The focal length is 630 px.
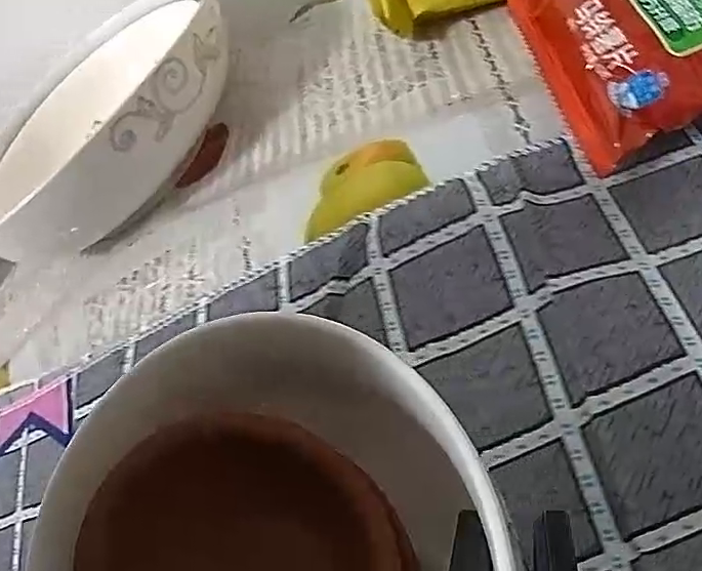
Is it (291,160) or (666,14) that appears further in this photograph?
(291,160)

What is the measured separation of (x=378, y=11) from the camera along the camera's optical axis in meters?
0.31

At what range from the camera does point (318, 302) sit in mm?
228

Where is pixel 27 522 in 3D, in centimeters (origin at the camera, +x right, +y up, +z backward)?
(-16.0, -10.1, -25.7)

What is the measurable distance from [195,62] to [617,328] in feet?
0.77

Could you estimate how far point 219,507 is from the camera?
12.6 cm

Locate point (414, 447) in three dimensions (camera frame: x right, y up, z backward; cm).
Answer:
(1.2, -3.2, -12.3)

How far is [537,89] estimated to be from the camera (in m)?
0.24

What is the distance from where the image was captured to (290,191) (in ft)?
0.89

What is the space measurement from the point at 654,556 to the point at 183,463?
112mm

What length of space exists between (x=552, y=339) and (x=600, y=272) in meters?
0.03

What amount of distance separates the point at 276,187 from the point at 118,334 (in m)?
0.10

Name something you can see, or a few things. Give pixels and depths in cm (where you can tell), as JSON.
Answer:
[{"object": "small brown dish", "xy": [234, 553], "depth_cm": 12.3}, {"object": "white plate", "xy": [254, 353], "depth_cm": 13.9}, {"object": "large white bowl marked LEMON", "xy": [100, 122]}]

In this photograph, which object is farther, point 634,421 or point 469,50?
point 469,50

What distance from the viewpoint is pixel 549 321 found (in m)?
0.18

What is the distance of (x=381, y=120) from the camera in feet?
0.93

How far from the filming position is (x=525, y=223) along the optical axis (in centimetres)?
20.4

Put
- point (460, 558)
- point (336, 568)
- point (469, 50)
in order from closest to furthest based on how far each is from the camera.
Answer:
point (460, 558)
point (336, 568)
point (469, 50)
